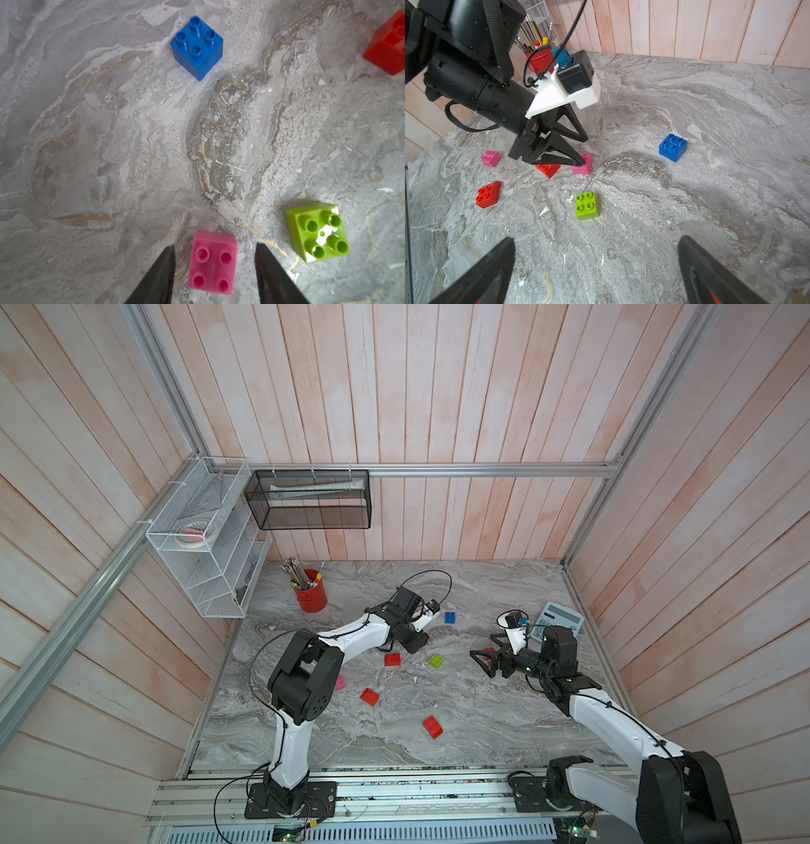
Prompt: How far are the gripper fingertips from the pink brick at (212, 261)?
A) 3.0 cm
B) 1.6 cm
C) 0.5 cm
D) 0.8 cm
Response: A)

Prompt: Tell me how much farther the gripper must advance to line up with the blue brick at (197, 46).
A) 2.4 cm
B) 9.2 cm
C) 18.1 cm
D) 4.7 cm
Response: B)

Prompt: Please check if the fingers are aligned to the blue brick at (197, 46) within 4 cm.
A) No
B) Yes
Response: A)

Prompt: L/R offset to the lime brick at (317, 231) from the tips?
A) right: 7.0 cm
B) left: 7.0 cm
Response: A)

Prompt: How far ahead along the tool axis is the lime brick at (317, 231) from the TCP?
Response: 1.9 cm

